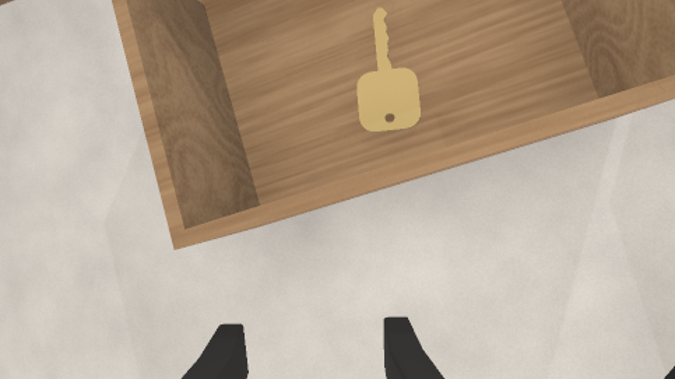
Prompt: where's the bin at pixel (x=459, y=4) from the tool tip, lateral vertical and depth
Response: right: 5.9cm, up: 12.5cm, forward: 5.0cm

Prompt: From the wrist camera view, how far is the key from the fingertips?
Response: approximately 10.4cm

Prompt: Please say whether the surface at (x=572, y=69) lies to the right of the robot's hand.
Response: yes

Prompt: From where the fingers are now, what move reaches the surface at (x=291, y=60)? Give all three directions.
Response: left: 1.2cm, up: 10.2cm, forward: 5.9cm

Prompt: If the hand keeps moving straight where it points, how far until the fingertips are level with the surface at (x=572, y=69)?
Response: approximately 3.3cm

Prompt: Align with the surface at (x=194, y=336): left or right?
Response: left

Prompt: If we only count the gripper's forward direction, how far is the surface at (x=194, y=336) from the fingertips?
Response: approximately 3.5cm

